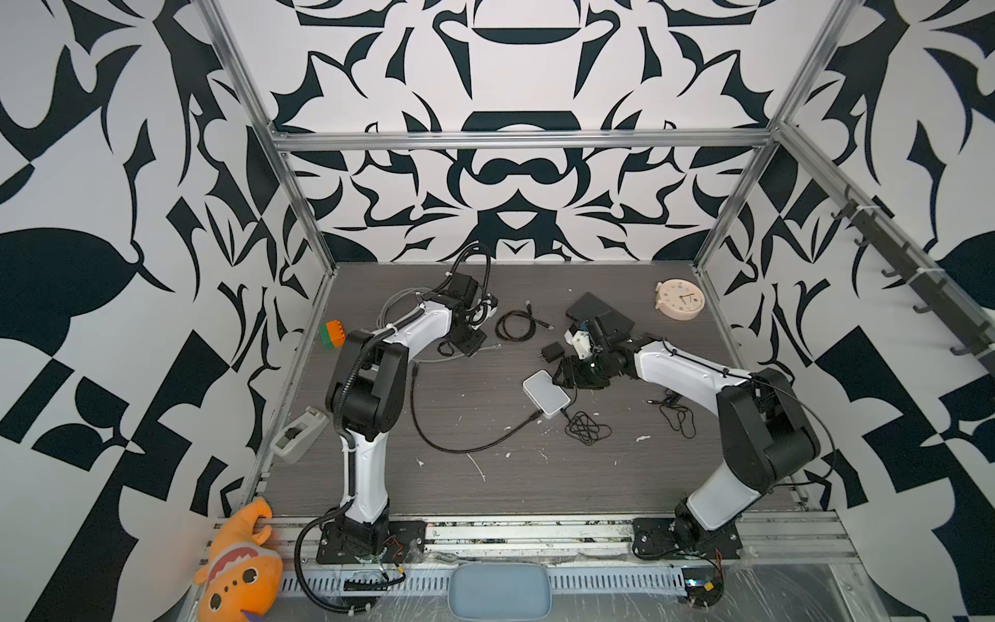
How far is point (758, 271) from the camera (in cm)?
102.6
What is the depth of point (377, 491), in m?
0.63
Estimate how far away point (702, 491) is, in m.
0.62
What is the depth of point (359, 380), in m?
0.56
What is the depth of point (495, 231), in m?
1.18
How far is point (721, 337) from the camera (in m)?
1.08
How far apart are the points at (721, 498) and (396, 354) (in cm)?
52.0
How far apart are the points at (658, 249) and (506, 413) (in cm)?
74.2
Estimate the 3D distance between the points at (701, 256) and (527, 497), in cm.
92.0
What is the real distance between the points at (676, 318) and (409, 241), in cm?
82.6
